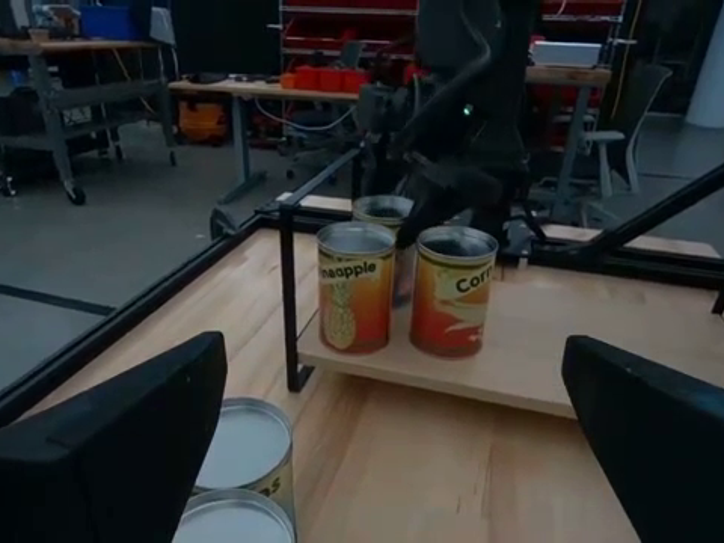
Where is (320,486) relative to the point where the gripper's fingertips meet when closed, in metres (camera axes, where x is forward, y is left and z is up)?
(0.250, 0.041, -0.139)

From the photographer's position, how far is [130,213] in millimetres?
3177

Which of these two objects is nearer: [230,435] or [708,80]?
[230,435]

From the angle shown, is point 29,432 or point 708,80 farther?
point 708,80

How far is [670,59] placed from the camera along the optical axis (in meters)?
4.481

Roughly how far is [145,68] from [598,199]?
3.362m

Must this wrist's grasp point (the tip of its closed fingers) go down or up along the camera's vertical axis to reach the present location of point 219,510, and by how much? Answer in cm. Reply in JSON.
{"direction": "down", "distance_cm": 9.6}

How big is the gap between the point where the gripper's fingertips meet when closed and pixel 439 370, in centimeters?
31.9

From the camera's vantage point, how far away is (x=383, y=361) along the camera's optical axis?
1.395 ft

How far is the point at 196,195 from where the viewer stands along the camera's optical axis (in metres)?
3.545

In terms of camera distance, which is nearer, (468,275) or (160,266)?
(468,275)

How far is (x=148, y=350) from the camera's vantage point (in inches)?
19.78

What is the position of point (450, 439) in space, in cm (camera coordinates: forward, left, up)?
(40.6, -7.4, -14.1)

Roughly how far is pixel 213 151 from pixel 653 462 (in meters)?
4.988

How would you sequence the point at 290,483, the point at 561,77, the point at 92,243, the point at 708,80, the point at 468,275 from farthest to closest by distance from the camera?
1. the point at 708,80
2. the point at 92,243
3. the point at 561,77
4. the point at 468,275
5. the point at 290,483

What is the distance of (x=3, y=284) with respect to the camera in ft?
7.584

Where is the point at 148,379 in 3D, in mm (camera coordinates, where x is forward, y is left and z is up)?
(78, 34, -17)

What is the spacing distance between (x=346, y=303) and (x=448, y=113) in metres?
0.183

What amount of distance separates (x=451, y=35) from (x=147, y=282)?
2.287 metres

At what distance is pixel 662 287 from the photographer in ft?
2.157

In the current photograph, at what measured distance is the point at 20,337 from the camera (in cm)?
192.5

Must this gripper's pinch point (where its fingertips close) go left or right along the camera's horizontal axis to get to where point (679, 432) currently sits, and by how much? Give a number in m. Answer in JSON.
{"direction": "right", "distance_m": 0.039}

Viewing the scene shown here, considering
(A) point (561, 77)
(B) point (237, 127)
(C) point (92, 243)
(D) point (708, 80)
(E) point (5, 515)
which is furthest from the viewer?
(D) point (708, 80)

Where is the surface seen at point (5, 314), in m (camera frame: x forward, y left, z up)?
(2.071, 1.529, -0.184)

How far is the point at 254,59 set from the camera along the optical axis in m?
3.476

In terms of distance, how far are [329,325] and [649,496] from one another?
1.164 ft

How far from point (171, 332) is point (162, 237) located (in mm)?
2526
